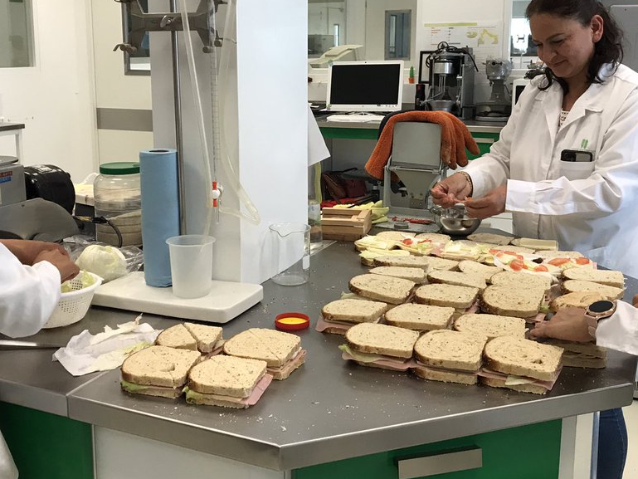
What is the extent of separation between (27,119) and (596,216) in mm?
4643

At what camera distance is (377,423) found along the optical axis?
116 cm

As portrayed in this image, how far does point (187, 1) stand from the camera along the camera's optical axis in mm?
1664

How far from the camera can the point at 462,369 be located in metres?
1.31

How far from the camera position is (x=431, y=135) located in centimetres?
350

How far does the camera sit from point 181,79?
1697 mm

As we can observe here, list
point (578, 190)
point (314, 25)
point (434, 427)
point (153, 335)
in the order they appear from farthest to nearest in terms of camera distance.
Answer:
point (314, 25) > point (578, 190) > point (153, 335) > point (434, 427)

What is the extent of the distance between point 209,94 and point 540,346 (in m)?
0.91

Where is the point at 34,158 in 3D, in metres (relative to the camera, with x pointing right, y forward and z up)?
(-2.23, 5.61, 0.63)

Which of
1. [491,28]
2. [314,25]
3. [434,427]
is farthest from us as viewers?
[314,25]

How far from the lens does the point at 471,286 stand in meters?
1.72

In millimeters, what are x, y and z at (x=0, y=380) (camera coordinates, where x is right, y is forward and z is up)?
(-567, 1294, -250)

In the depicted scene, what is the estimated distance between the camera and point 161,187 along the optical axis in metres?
1.65

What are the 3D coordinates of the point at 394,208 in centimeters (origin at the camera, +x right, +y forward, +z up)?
(37, 357, 15)

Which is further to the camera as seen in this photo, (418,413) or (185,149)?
(185,149)

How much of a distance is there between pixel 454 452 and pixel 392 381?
161 mm

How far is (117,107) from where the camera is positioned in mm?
6014

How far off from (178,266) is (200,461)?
0.50 metres

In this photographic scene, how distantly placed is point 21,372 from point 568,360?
1012mm

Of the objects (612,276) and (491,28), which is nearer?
(612,276)

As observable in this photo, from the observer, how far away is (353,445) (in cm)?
113

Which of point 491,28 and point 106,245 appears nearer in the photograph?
point 106,245

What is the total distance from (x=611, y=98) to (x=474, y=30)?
9.51 ft
